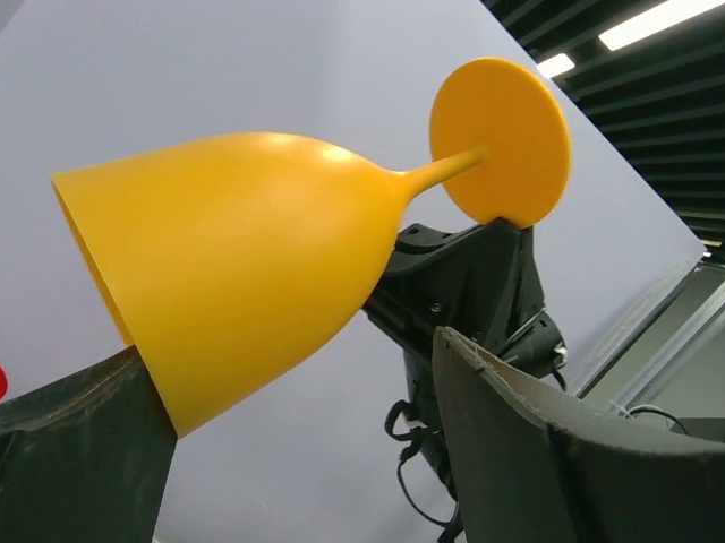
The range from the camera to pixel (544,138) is 19.5 centimetres.
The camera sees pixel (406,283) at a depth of 29.3 centimetres.
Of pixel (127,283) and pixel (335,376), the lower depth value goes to pixel (127,283).
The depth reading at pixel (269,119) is 70.4 centimetres.
